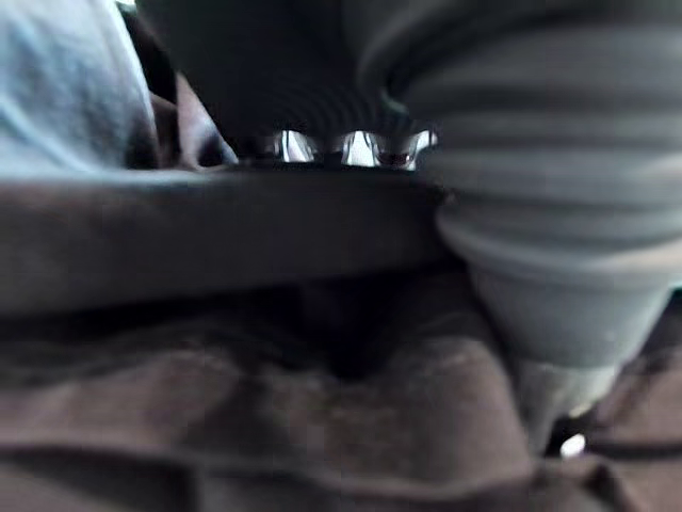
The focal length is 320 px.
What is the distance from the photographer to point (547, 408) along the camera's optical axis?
0.064m

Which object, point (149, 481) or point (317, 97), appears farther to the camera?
point (317, 97)

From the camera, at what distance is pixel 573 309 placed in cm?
5.4

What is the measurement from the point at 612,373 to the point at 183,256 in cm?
8.5

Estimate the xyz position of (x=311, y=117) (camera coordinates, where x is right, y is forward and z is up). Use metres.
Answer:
(-0.010, 0.083, 0.038)

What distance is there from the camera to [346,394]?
6.0cm

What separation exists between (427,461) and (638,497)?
0.049m

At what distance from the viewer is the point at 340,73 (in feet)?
0.223

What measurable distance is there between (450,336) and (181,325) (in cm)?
5.3

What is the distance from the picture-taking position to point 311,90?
0.074 meters

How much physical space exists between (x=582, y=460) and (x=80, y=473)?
3.18 inches

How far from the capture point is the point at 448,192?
0.070m

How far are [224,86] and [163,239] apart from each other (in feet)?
0.134

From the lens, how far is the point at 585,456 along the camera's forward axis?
0.213ft

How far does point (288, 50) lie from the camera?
0.209ft

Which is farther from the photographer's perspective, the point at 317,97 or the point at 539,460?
the point at 317,97

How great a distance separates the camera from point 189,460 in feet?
0.151

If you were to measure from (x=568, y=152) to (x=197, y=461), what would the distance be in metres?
0.069

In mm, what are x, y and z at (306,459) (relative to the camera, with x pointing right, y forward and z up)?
(-7, 50, -30)

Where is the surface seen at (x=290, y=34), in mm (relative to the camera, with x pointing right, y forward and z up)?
(-11, 60, 43)

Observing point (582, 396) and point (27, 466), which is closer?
point (27, 466)
